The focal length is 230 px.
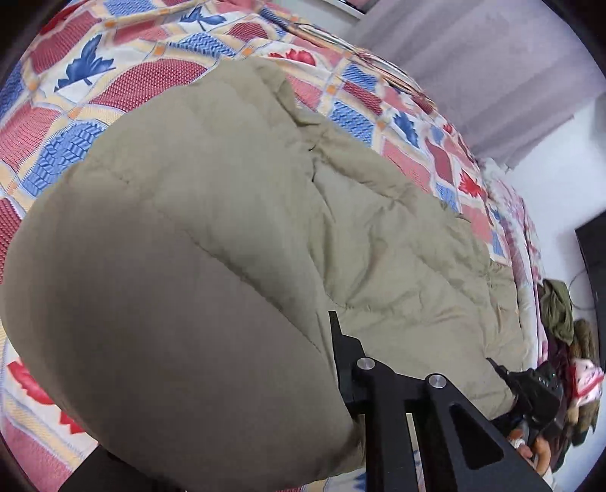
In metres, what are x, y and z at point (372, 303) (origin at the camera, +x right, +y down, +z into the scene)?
(0.053, 0.035, 0.177)

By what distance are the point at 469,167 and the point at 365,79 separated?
465 mm

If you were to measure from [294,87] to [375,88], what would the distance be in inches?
12.10

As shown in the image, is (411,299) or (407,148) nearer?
(411,299)

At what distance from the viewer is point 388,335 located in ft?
0.575

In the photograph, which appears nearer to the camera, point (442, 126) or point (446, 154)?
point (446, 154)

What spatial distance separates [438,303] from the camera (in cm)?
21.2

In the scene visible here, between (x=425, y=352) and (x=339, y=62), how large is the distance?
624 millimetres

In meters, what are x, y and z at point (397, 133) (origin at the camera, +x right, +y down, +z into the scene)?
(0.196, -0.264, 0.414)

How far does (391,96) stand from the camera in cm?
48.7

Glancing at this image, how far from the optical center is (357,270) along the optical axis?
0.583 ft

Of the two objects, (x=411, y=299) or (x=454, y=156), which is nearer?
(x=411, y=299)

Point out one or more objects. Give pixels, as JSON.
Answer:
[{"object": "patterned bedspread", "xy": [124, 82]}, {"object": "puffy olive quilted jacket", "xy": [234, 234]}]

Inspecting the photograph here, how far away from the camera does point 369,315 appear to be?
175 mm

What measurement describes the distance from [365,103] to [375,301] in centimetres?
38.8

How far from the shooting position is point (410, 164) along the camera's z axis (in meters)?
0.422

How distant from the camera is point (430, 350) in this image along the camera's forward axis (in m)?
0.188

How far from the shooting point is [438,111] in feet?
2.454
